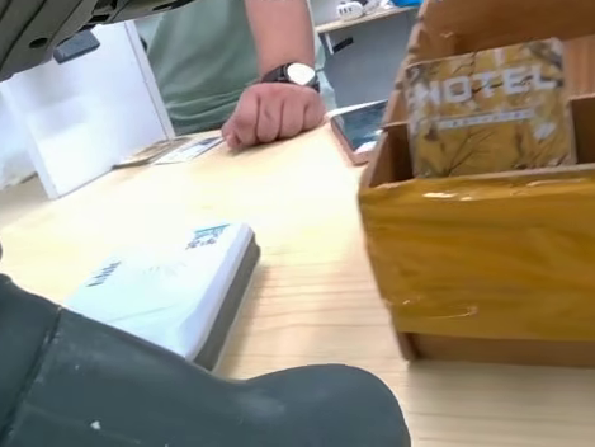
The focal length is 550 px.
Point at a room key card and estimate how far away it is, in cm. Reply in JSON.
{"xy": [491, 104], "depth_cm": 17.7}
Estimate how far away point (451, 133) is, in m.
0.183
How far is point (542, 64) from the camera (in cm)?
17.0
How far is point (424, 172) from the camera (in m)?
0.187
